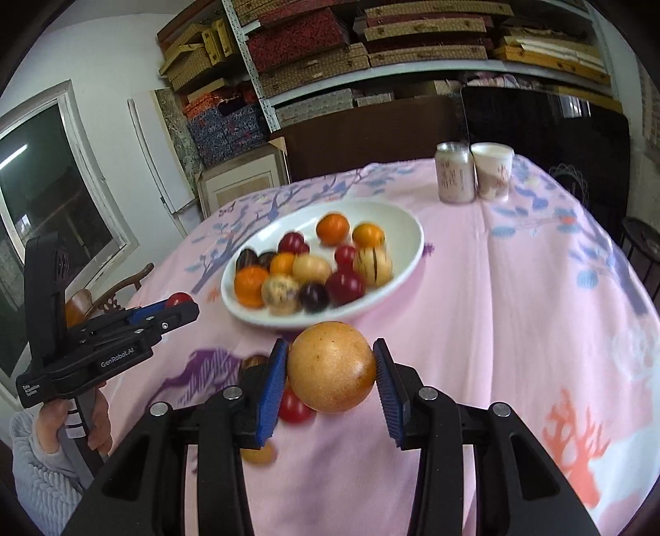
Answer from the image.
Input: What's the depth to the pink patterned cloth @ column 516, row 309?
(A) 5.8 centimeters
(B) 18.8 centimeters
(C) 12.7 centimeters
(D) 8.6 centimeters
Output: (B) 18.8 centimeters
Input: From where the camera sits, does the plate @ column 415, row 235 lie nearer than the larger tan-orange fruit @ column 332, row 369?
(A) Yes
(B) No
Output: (B) No
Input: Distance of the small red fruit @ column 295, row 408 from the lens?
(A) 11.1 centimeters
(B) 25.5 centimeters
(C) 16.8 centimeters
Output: (C) 16.8 centimeters
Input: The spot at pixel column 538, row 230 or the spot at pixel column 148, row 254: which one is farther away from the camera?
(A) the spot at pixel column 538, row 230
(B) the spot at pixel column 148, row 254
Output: (B) the spot at pixel column 148, row 254
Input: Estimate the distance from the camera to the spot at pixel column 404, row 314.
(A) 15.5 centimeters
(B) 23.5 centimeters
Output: (B) 23.5 centimeters
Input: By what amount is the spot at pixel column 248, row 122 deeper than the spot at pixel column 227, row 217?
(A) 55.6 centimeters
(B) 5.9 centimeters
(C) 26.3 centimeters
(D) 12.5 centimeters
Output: (A) 55.6 centimeters
